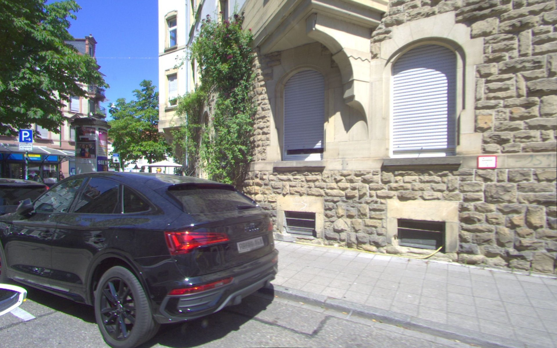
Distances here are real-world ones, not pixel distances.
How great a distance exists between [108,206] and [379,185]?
4.51 m

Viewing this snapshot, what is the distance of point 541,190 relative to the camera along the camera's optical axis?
14.2ft

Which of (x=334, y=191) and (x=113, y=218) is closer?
(x=113, y=218)

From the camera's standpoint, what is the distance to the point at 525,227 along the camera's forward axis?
4409 mm

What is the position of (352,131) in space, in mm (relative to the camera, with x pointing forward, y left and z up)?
(5851, -1522, 948)

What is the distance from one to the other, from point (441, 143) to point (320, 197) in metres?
2.49

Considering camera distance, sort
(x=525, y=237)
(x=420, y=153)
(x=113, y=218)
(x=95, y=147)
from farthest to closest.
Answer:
(x=95, y=147) → (x=420, y=153) → (x=525, y=237) → (x=113, y=218)

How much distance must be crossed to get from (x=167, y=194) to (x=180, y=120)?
51.9 feet

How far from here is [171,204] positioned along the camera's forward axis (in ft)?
8.80

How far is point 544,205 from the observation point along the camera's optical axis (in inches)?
170

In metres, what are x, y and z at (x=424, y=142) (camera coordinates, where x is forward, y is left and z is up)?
(5.38, -2.76, 0.67)

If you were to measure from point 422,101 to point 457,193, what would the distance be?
69.5 inches

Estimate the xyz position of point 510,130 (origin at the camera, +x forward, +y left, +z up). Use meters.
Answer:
(4.55, -3.70, 0.75)

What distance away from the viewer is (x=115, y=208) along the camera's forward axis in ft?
9.59

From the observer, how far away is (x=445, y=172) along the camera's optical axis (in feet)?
16.3

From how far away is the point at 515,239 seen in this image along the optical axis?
4.47 metres

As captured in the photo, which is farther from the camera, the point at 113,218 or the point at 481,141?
the point at 481,141

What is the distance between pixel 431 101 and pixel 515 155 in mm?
1575

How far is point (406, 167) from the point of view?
525cm

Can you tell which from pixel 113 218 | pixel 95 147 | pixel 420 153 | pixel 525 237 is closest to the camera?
pixel 113 218

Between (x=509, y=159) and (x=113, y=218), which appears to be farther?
(x=509, y=159)

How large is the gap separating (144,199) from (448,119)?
5.14 meters

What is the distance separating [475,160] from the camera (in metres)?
4.74
